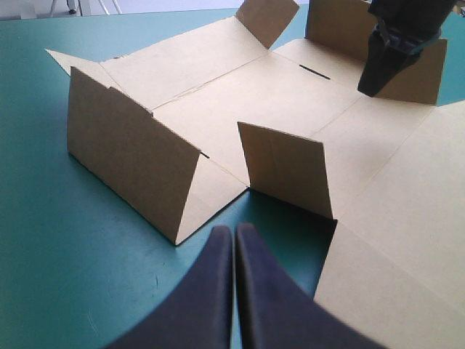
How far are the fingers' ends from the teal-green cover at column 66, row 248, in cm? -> 24.3 centimetres
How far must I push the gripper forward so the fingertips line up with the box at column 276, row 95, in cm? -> 41.8 centimetres
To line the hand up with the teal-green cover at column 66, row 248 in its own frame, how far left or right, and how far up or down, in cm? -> 14.0 centimetres left; 11.2 centimetres down
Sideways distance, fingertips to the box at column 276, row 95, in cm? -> 7.0 centimetres right
